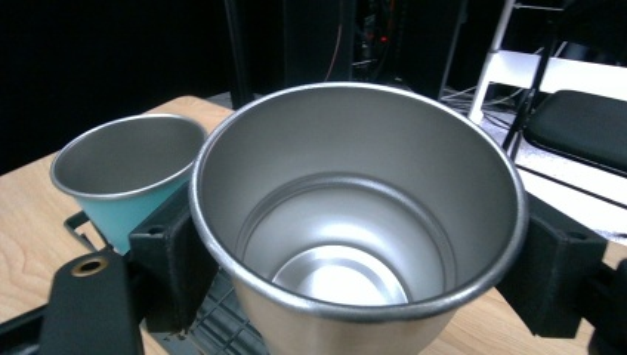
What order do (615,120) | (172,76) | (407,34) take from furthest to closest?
(407,34) > (172,76) > (615,120)

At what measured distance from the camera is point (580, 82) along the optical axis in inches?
52.47

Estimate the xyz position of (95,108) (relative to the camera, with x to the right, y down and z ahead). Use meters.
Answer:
(-0.801, -0.252, 1.175)

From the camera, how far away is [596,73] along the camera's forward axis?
1288mm

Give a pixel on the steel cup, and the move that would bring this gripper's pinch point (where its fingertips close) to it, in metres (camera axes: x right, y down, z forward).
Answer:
(358, 222), offset (0.010, 0.012, 0.019)

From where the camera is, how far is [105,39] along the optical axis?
44.12 inches

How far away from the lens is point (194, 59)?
1.418m

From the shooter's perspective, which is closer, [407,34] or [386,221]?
[386,221]

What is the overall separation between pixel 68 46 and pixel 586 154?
1539mm

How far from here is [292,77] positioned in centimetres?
153.0

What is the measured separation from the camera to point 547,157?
148.6cm

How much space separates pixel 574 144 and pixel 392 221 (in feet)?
3.000

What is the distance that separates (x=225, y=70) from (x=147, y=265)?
159.5 centimetres

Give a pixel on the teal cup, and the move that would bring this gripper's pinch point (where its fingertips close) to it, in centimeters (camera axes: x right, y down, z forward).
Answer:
(127, 173), offset (-14.0, -0.9, 11.4)

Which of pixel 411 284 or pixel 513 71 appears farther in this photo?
pixel 513 71

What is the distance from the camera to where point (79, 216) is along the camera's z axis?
0.746 ft

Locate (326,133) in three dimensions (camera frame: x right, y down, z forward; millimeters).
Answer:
(5, -15, 113)

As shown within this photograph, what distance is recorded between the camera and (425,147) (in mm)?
101

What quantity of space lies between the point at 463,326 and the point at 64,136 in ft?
4.441
